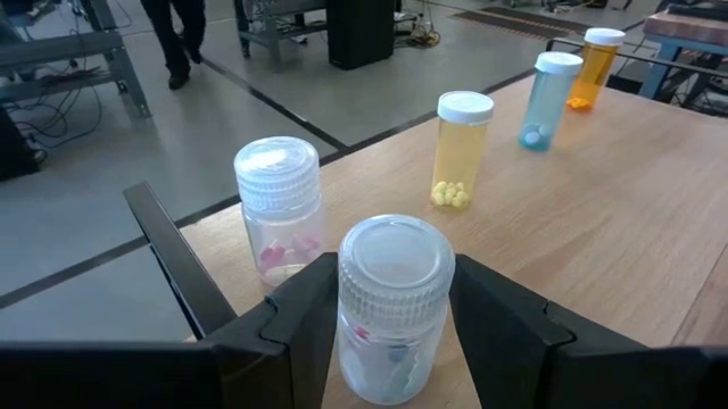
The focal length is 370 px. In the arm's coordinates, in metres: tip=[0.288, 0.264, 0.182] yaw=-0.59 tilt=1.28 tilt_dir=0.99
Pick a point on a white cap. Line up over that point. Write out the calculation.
White cap: at (463, 106)
Where the gripper would land: (400, 271)
Error right in the picture: about 0.036 m
Error up in the picture: about 0.095 m
Picture right, in the arm's axes = (cos(yaw), sin(yaw)) = (cos(-0.59), sin(-0.59)) = (0.831, -0.556)
Picture up, in the arm's axes = (-sin(yaw), cos(yaw)) = (0.556, 0.831)
Move = error right * picture right + error up * picture up = 0.036 * (0.831, -0.556) + 0.095 * (0.556, 0.831) = (0.083, 0.059) m
New position = tip + move = (0.288, 0.264) + (0.083, 0.059) = (0.371, 0.323) m
Distance to move = sqrt(0.083^2 + 0.059^2) = 0.102 m
Lined up to begin with (within 0.02 m)? 0.102 >= 0.02, so no
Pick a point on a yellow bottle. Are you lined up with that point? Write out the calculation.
Yellow bottle: at (603, 39)
Where the gripper would land: (400, 271)
Error right in the picture: about 0.170 m
Error up in the picture: about 0.227 m
Picture right, in the arm's axes = (cos(yaw), sin(yaw)) = (cos(-0.59), sin(-0.59)) = (0.831, -0.556)
Picture up, in the arm's axes = (-sin(yaw), cos(yaw)) = (0.556, 0.831)
Move = error right * picture right + error up * picture up = 0.170 * (0.831, -0.556) + 0.227 * (0.556, 0.831) = (0.267, 0.094) m
New position = tip + move = (0.288, 0.264) + (0.267, 0.094) = (0.555, 0.358) m
Distance to move = sqrt(0.267^2 + 0.094^2) = 0.283 m
Lined up (within 0.02 m)? 0.283 >= 0.02, so no
